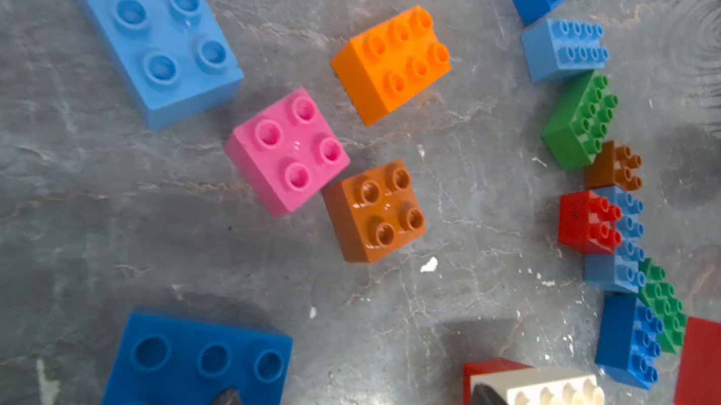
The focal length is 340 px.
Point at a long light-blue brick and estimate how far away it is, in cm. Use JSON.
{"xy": [134, 2], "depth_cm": 9.7}
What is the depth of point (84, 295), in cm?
10.2
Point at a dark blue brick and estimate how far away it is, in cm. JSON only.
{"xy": [165, 373], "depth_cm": 9.2}
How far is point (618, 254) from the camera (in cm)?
22.6
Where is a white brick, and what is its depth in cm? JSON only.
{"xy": [562, 404], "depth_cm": 14.2}
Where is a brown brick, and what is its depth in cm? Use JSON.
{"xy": [375, 211], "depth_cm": 13.4}
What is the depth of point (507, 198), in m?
0.205
